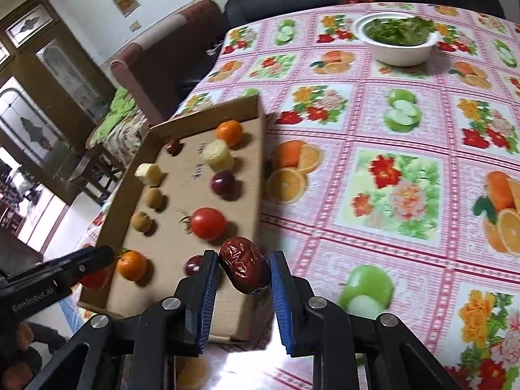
The wrinkled red date seen at (247,269) is roughly 0.8 inches across.
The image puts the wrinkled red date seen at (247,269) at a depth of 4.5 inches.
